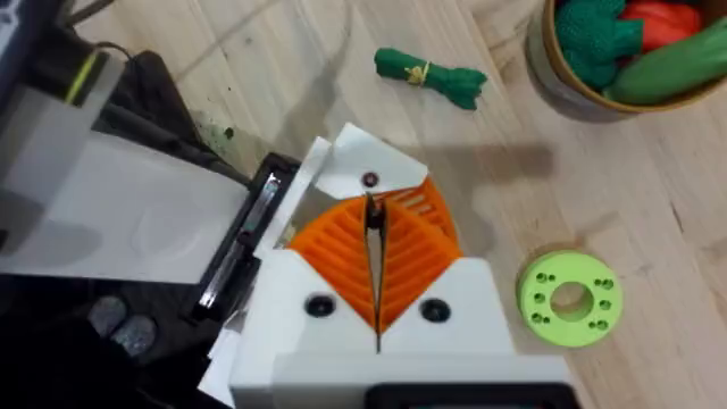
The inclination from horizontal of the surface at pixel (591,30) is 7 deg.
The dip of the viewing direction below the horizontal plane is 80 deg.
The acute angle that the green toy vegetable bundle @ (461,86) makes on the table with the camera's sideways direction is 19 deg.
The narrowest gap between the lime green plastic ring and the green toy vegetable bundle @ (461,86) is 5.8 in.
